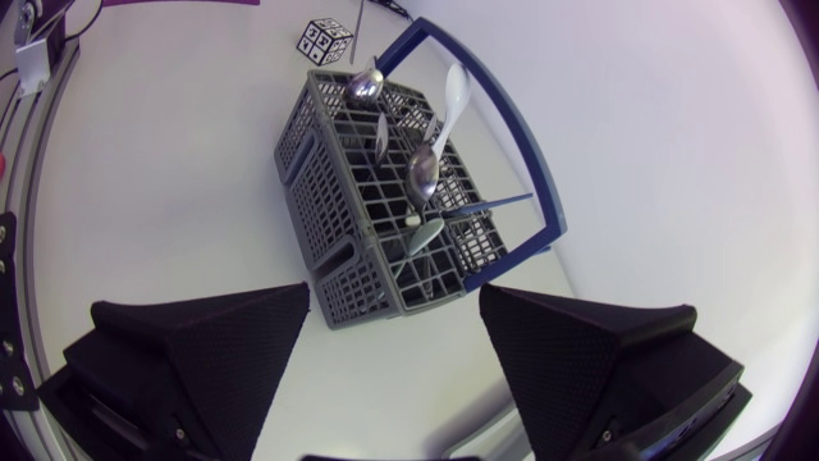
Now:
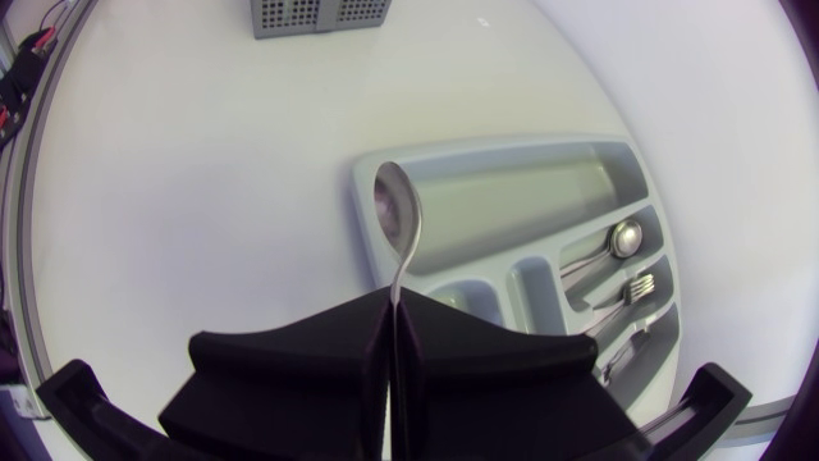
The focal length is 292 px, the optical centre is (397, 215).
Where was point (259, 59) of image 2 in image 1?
[344, 360]
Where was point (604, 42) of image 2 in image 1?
[572, 225]
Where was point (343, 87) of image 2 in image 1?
[416, 380]
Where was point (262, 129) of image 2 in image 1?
[372, 435]
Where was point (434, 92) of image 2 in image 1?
[468, 360]
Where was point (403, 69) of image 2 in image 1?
[449, 344]
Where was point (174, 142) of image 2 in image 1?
[299, 457]
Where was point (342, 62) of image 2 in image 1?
[410, 351]
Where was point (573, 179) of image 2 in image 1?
hidden
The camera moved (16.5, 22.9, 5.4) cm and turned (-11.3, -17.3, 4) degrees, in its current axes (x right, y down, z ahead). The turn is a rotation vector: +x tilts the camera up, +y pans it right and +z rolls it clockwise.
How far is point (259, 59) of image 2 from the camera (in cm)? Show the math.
In image 1: (344, 360)
Lens distortion: too large to triangulate
Estimated depth ≈ 21.9 cm
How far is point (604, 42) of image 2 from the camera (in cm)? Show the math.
In image 1: (572, 225)
Lens distortion: too large to triangulate
Estimated depth ≈ 39.7 cm
